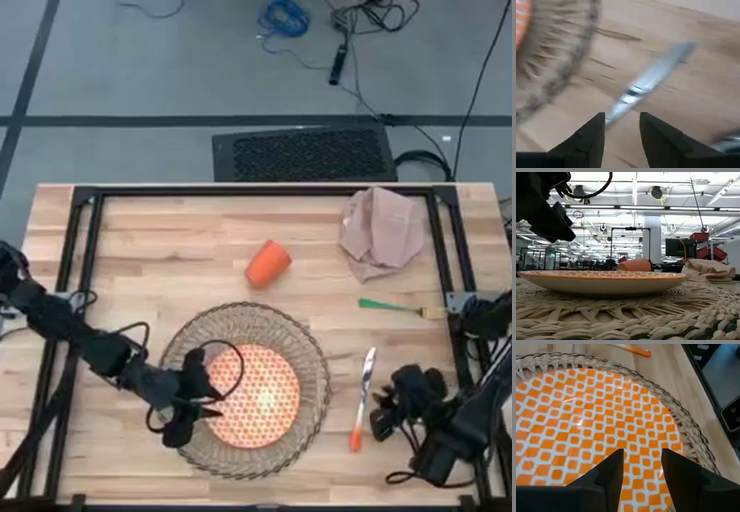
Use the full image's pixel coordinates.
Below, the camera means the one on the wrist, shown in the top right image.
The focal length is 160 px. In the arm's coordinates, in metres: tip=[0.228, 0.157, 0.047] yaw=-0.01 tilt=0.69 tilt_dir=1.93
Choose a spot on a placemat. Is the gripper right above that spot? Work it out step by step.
Placemat: pixel (541, 85)
Spot straight below the gripper: (633, 123)
Error right in the picture ≈ -0.105 m
Error up in the picture ≈ 0.046 m
Picture right, in the arm's axes = (cos(yaw), sin(yaw)) = (cos(-0.01), sin(-0.01)) = (1.000, -0.010)
Picture up, in the arm's axes = (-sin(yaw), cos(yaw)) = (0.010, 1.000)
Move = error right * picture right + error up * picture up = -0.105 * (1.000, -0.010) + 0.046 * (0.010, 1.000) = (-0.105, 0.047) m
Goal = tip + move = (0.228, 0.157) + (-0.105, 0.047) = (0.123, 0.204) m
Distance to move = sqrt((-0.105)^2 + 0.047^2) = 0.115 m
Lined up (within 0.02 m)? 0.115 >= 0.02, so no
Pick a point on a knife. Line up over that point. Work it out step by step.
Knife: pixel (648, 79)
Spot straight below the gripper: (633, 123)
Error right in the picture ≈ 0.018 m
Error up in the picture ≈ 0.043 m
Picture right, in the arm's axes = (cos(yaw), sin(yaw)) = (cos(-0.01), sin(-0.01)) = (1.000, -0.010)
Picture up, in the arm's axes = (-sin(yaw), cos(yaw)) = (0.010, 1.000)
Move = error right * picture right + error up * picture up = 0.018 * (1.000, -0.010) + 0.043 * (0.010, 1.000) = (0.018, 0.043) m
Goal = tip + move = (0.228, 0.157) + (0.018, 0.043) = (0.246, 0.200) m
Distance to move = sqrt(0.018^2 + 0.043^2) = 0.047 m
Lined up to begin with (within 0.02 m)? 0.047 >= 0.02, so no
